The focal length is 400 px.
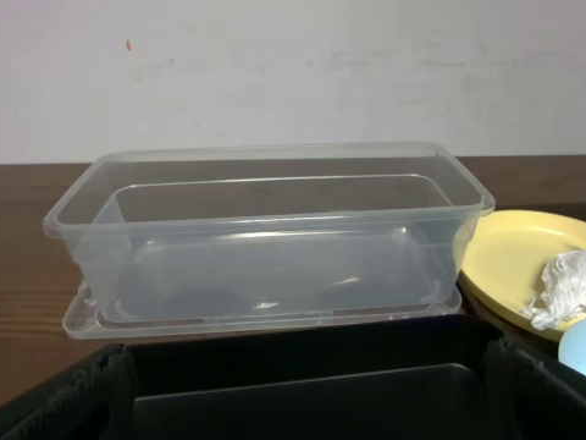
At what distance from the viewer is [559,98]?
56.1 cm

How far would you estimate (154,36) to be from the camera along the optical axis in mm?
514

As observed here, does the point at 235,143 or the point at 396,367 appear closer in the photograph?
the point at 396,367

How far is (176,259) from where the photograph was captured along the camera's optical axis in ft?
0.934

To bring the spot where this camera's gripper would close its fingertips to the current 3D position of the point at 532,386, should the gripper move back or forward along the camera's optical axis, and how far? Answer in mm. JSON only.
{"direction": "back", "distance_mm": 19}

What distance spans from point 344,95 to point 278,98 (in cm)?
9.2

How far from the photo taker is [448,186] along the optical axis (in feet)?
1.091

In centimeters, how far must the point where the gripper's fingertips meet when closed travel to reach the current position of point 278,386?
19.3

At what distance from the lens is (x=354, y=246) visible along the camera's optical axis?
0.289 meters

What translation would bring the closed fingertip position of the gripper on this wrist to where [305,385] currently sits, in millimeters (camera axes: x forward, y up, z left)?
(176, -79, -7)

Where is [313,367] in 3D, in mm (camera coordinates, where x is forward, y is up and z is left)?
(272, -101, -14)

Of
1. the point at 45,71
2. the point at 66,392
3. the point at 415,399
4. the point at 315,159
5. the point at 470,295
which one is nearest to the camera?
the point at 66,392

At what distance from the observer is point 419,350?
0.279m

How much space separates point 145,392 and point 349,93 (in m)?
0.446

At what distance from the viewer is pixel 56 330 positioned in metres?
0.324

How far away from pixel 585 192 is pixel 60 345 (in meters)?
0.609

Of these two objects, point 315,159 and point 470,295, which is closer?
point 470,295

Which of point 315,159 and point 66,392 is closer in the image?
point 66,392

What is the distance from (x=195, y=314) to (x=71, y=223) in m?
0.114

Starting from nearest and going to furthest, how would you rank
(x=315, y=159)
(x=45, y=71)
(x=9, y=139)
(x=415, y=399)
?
(x=415, y=399) → (x=315, y=159) → (x=45, y=71) → (x=9, y=139)

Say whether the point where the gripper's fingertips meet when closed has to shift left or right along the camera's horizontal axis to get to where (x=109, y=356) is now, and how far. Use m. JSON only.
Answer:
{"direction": "left", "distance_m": 0.042}

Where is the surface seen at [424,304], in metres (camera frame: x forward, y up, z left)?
(0.326, -0.071, -0.109)

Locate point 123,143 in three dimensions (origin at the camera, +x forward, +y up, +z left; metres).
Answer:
(0.589, 0.112, 0.248)

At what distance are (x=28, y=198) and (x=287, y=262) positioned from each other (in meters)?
0.411

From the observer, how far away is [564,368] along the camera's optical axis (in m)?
0.073

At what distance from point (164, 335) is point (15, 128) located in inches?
18.13

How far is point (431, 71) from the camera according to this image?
21.22 inches
